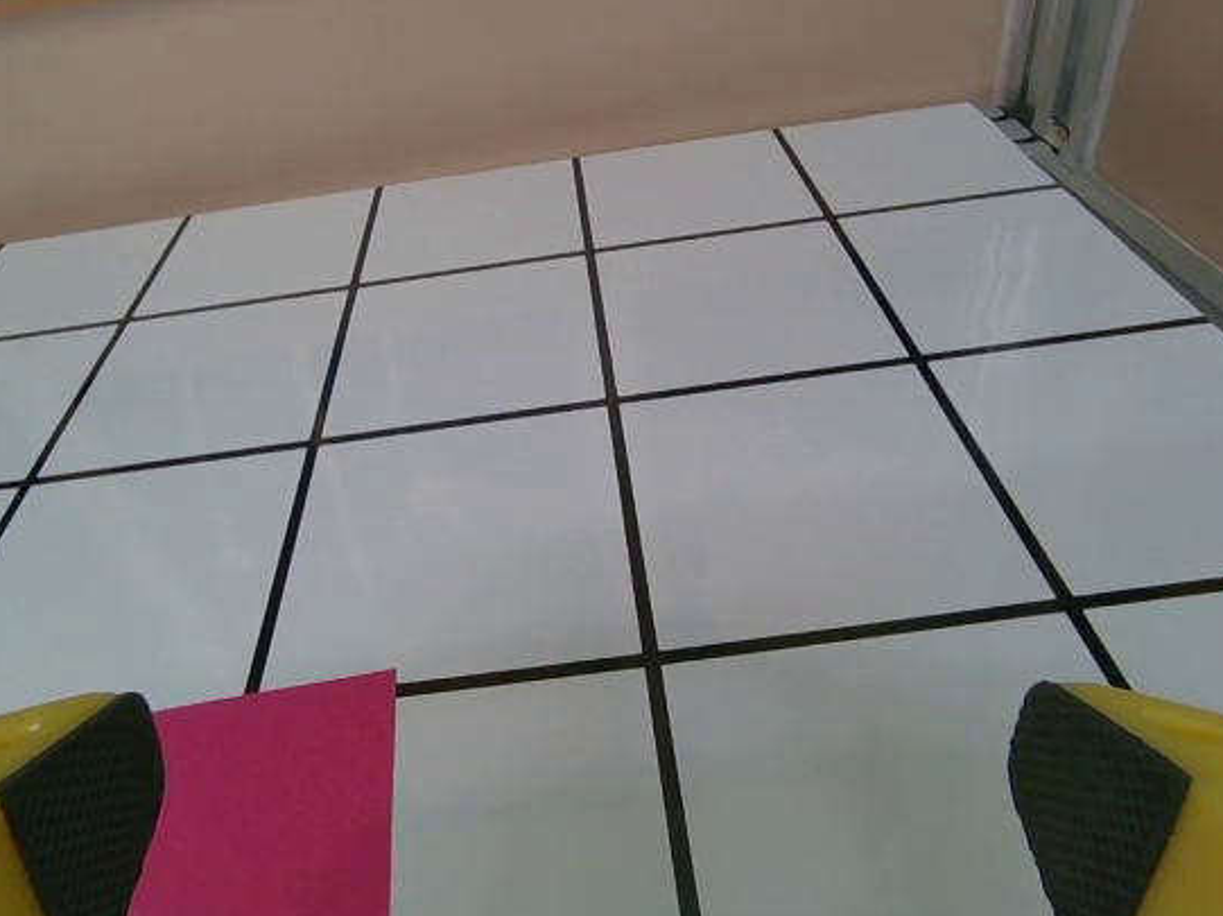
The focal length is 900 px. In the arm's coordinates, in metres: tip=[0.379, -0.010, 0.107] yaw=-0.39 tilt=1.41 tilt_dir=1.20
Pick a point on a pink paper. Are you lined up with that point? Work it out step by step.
Pink paper: pixel (274, 833)
Spot straight below the gripper: below the image
Offset right in the image ≈ -0.081 m
Offset up in the image ≈ 0.047 m
Image right, in the arm's axes = (cos(yaw), sin(yaw)) = (cos(-0.39), sin(-0.39)) = (0.925, -0.380)
Image up, in the arm's axes = (-sin(yaw), cos(yaw)) = (0.380, 0.925)
Move = offset right × image right + offset up × image up = -0.081 × (0.925, -0.380) + 0.047 × (0.380, 0.925) = (-0.057, 0.074) m
Target = tip + move = (0.379, -0.010) + (-0.057, 0.074) = (0.322, 0.064) m
Length of the move = √((-0.057)² + 0.074²) = 0.093 m
Lined up (within 0.02 m)? 0.093 ≥ 0.02, so no
